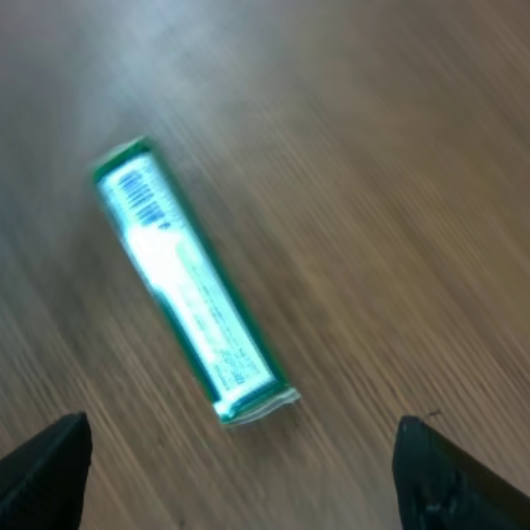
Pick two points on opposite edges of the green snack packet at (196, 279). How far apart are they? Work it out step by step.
Real span ≈ 2.1 cm
Opposite edges: (160, 301), (220, 266)
Apparent span = √((220 − 160)² + (301 − 266)²) = 69 px
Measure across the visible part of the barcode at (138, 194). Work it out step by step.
Real span ≈ 1.9 cm
Opposite edges: (127, 173), (154, 224)
Apparent span = √((154 − 127)² + (224 − 173)²) = 58 px
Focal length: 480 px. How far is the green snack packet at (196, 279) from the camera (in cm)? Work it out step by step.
Distance from the camera = focal length × real span / apparent span = 480 × 2.1 / 69 = 14.6 cm
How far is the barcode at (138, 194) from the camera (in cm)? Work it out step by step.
Distance from the camera = focal length × real span / apparent span = 480 × 1.9 / 58 = 15.7 cm
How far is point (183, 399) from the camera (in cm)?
17.9
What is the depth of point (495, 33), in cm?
19.5
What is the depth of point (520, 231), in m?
0.184
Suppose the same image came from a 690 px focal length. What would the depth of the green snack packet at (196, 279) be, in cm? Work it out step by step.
Distance from the camera = focal length × real span / apparent span = 690 × 2.1 / 69 = 21.0 cm
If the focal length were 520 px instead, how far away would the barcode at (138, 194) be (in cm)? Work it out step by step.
Distance from the camera = focal length × real span / apparent span = 520 × 1.9 / 58 = 17.0 cm
